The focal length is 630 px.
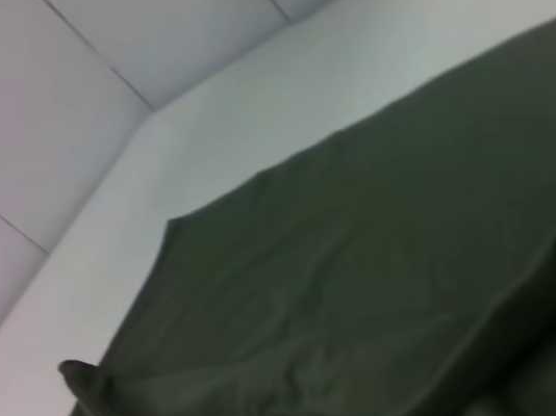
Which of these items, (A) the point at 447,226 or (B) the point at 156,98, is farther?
(B) the point at 156,98

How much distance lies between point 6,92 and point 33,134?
0.080 metres

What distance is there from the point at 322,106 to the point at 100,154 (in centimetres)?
61.0

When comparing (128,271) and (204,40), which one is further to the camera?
(204,40)

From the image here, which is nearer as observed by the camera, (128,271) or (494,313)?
(494,313)

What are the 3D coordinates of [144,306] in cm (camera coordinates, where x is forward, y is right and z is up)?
(63.2, -13.2, -9.7)

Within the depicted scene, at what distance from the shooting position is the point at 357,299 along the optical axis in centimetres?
40.8

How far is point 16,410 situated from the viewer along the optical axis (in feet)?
2.235

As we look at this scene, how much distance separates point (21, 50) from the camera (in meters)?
1.099

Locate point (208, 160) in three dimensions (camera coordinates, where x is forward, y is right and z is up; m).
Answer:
(0.820, -0.090, 0.062)

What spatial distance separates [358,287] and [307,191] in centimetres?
16.5

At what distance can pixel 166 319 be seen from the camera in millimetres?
579

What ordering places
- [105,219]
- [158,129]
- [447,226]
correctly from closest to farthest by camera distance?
[447,226]
[105,219]
[158,129]

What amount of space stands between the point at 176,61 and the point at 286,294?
78.4 cm

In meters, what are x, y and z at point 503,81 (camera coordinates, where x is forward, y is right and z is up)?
(0.477, 0.171, 0.096)

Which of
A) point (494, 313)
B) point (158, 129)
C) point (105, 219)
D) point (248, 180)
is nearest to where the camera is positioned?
point (494, 313)

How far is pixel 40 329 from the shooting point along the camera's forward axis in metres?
0.813

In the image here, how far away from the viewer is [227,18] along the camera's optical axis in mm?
1047

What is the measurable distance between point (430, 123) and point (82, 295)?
19.39 inches

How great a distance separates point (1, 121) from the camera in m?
1.049

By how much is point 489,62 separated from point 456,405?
0.311 meters

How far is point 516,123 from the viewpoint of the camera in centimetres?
42.8

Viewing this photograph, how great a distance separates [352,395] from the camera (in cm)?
35.0
